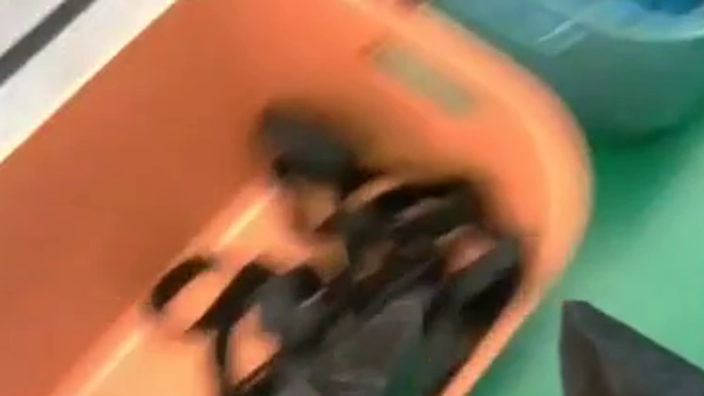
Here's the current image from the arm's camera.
In camera coordinates, the spot at pixel column 101, row 387 has a depth of 331 millimeters.
The spot at pixel column 249, row 255 sits 340 millimeters from the camera.
The spot at pixel column 32, row 16 sits deeper in the scene than the spot at pixel column 520, row 22, by 1424 millimeters.
The depth of the spot at pixel column 35, row 208 is 277 millimeters.
Taking depth into account, the spot at pixel column 35, row 208 and the spot at pixel column 249, row 255 are 102 millimeters apart.
The image puts the spot at pixel column 654, row 53 at a depth of 240 millimeters.
As the crow flies, the spot at pixel column 654, row 53 to the spot at pixel column 32, row 16 is 1780 millimeters.
The spot at pixel column 576, row 30 lies at roughly 257 millimeters from the camera.
